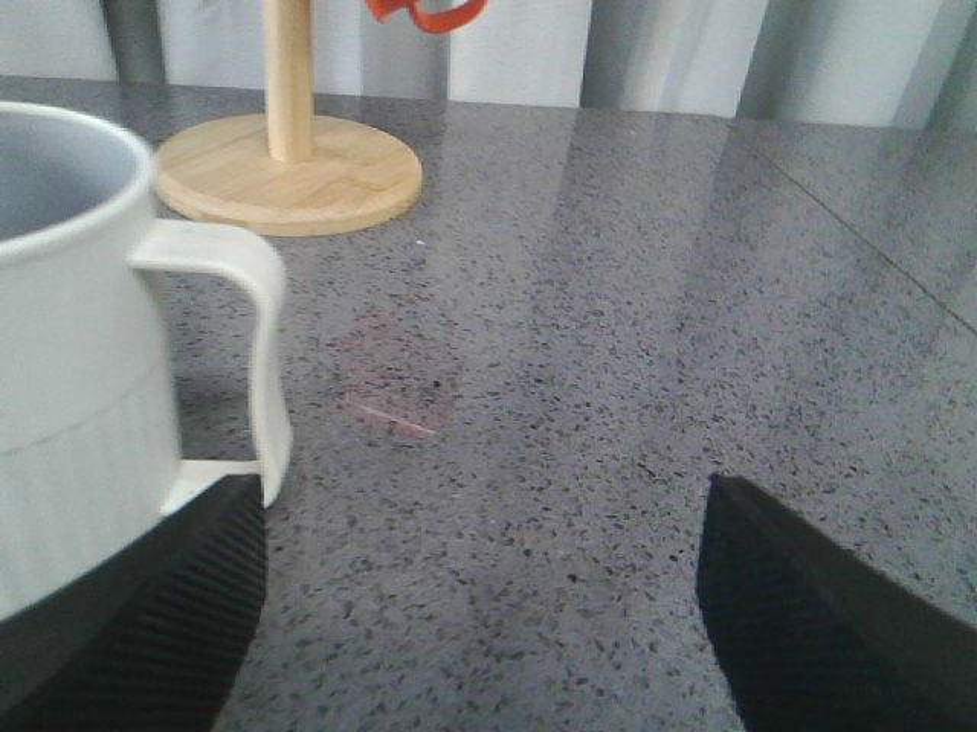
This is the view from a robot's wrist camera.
[request] Please check if the fingers are aligned to the cup located at (93, 468) within 37 mm. Write 1 for yes and 0 for no.
[reply] 0
[request] Project the fingertip-to-cup located at (93, 468) vector onto the approach axis: how long is it?
[reply] approximately 41 mm
